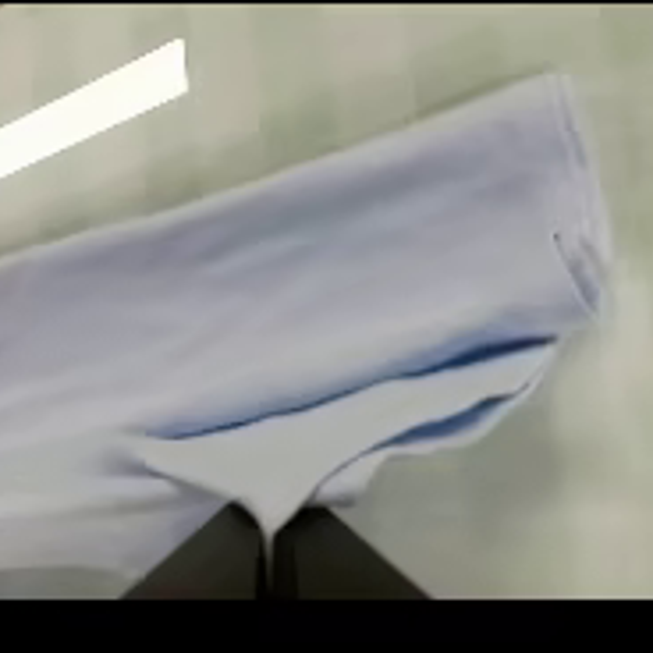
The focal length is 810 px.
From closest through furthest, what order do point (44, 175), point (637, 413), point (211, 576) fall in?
point (211, 576) < point (637, 413) < point (44, 175)

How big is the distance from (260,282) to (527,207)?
0.120 meters

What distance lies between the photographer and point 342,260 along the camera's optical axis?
1.179 feet

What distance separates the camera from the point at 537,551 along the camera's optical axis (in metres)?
0.321

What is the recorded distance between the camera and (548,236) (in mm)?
330

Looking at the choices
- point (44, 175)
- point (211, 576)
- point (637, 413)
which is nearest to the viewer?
point (211, 576)

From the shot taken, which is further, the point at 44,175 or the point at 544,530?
the point at 44,175

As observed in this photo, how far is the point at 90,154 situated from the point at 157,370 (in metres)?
0.149

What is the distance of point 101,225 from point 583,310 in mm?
264

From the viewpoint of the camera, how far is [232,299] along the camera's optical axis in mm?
380

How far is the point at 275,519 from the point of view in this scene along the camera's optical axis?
0.174m

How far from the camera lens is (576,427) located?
0.321 m

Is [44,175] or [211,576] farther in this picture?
[44,175]

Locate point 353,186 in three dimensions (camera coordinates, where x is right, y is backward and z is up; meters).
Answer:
(0.011, -0.356, 0.061)

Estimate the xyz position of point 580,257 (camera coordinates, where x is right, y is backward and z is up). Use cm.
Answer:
(9.8, -32.6, 2.7)

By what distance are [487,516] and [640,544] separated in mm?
56

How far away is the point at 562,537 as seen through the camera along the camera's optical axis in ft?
1.044

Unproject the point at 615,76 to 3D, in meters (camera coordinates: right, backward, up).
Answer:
(0.113, -0.333, 0.098)

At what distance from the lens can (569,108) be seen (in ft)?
1.105

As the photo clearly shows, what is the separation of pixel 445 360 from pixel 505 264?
4.5 cm

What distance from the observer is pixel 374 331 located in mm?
351

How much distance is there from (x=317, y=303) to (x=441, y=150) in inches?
3.29
